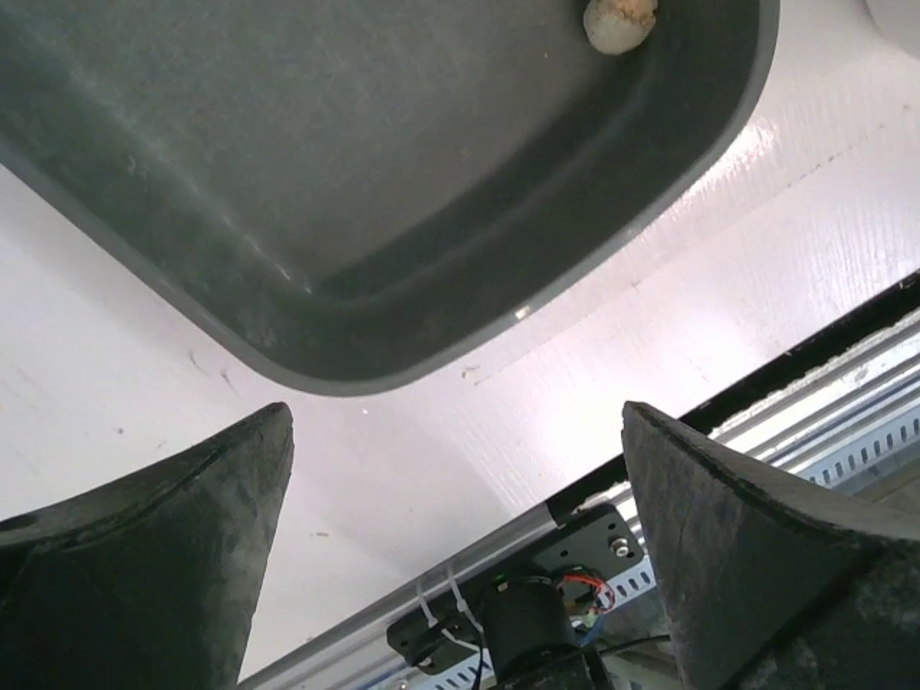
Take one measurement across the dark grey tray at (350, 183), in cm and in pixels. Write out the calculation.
Physical span ≈ 23.9 cm
Opposite edges: (43, 196), (676, 196)
Span in pixels = 676 - 43 = 633 px
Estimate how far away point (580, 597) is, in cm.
44.4
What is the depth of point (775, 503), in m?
0.080
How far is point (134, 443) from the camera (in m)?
0.309
